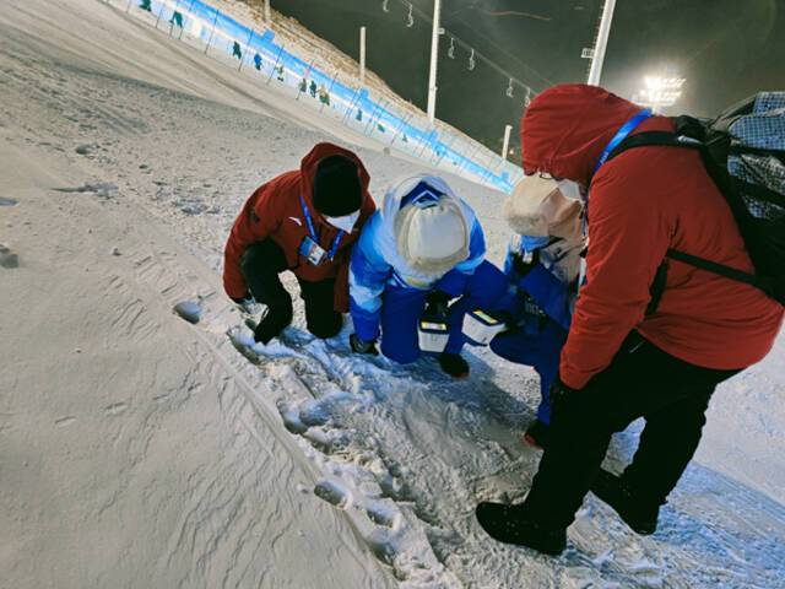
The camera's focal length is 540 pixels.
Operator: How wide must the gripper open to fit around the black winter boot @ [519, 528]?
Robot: ~0.10 m
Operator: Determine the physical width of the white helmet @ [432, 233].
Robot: ~0.25 m
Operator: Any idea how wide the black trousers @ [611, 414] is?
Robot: ~0.36 m
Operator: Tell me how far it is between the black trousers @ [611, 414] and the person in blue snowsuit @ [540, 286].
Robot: ~0.80 m
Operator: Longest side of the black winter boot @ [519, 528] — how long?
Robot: ~0.28 m
